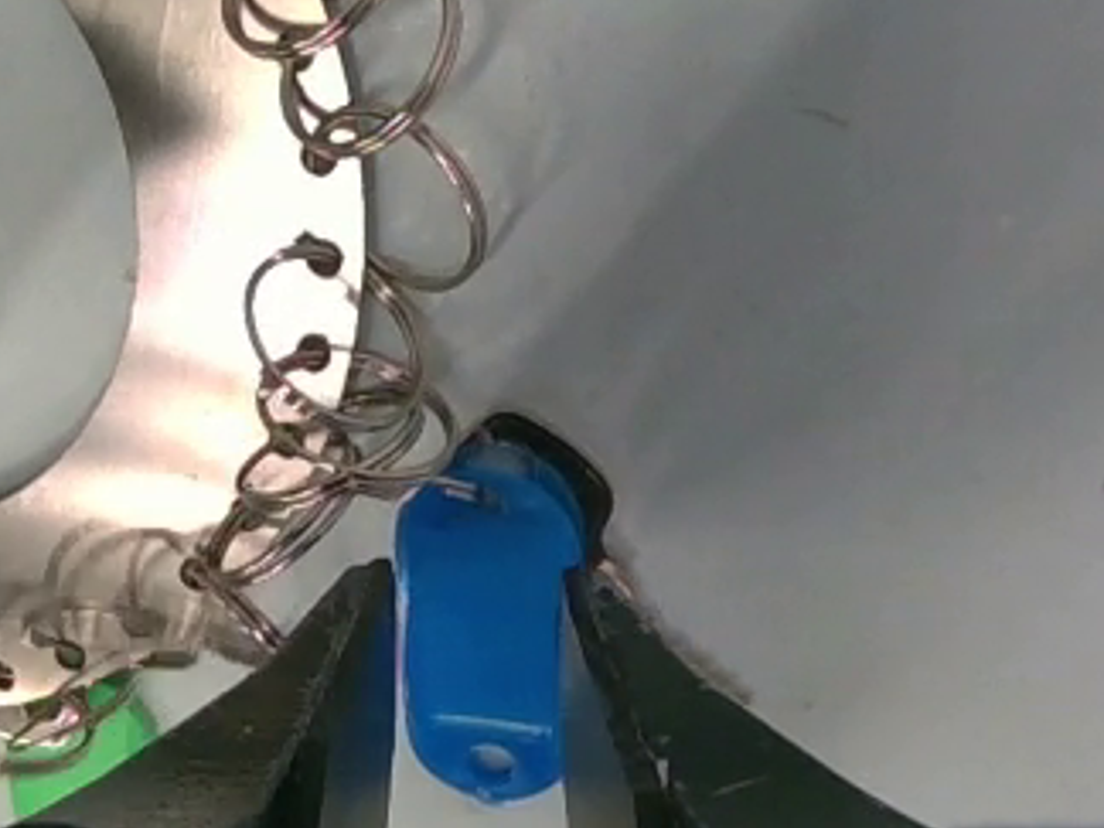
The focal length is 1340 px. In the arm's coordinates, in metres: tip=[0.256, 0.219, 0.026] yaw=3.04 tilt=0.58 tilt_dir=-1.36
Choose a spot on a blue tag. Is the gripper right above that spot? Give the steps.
Blue tag: pixel (488, 536)
Spot straight below the gripper: (486, 568)
Gap right in the picture: about 0.000 m
Gap up in the picture: about 0.003 m
Picture right, in the arm's axes = (cos(yaw), sin(yaw)) = (cos(3.04), sin(3.04)) = (-0.995, 0.101)
Picture up, in the arm's axes = (-sin(yaw), cos(yaw)) = (-0.101, -0.995)
Move = gap right * picture right + gap up * picture up = 0.000 * (-0.995, 0.101) + 0.003 * (-0.101, -0.995) = (0.000, -0.003) m
Goal = tip + move = (0.256, 0.219) + (0.000, -0.003) = (0.256, 0.216) m
Distance to move = sqrt(0.000^2 + (-0.003)^2) = 0.003 m
Lined up (within 0.02 m)? 0.003 < 0.02, so yes
